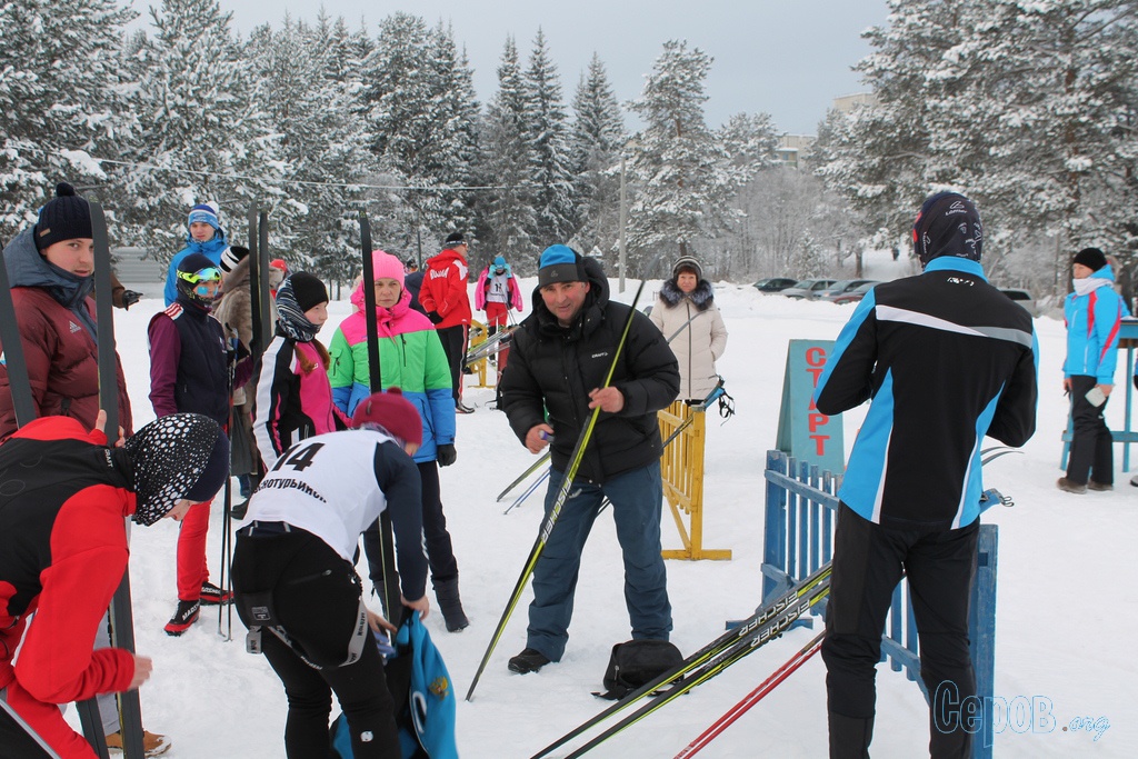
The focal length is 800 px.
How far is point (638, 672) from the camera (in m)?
3.594
